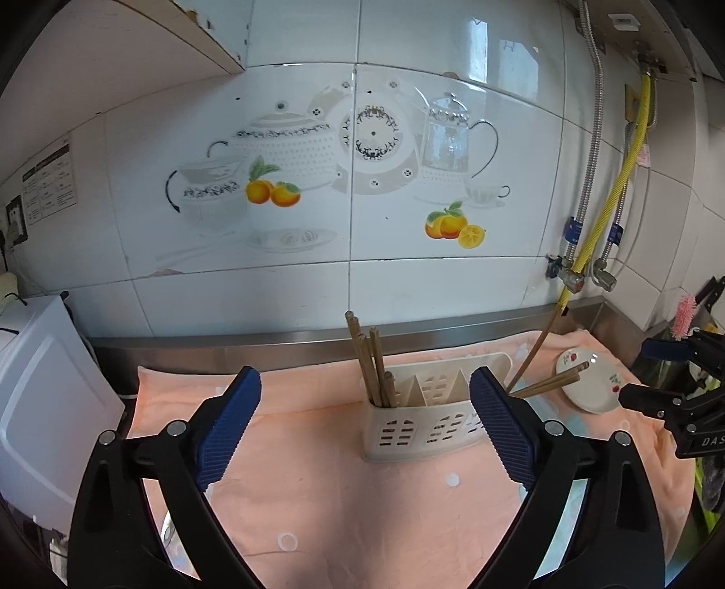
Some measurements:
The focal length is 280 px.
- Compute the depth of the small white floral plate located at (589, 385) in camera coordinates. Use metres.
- It's 0.421 m away.
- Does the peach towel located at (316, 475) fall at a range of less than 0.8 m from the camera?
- Yes
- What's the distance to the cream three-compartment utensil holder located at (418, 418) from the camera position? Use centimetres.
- Roughly 28.2 cm.
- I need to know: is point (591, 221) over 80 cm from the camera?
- No
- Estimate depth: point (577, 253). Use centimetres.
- Depth: 44.5 cm.
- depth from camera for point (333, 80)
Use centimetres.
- Around 24.1 cm.
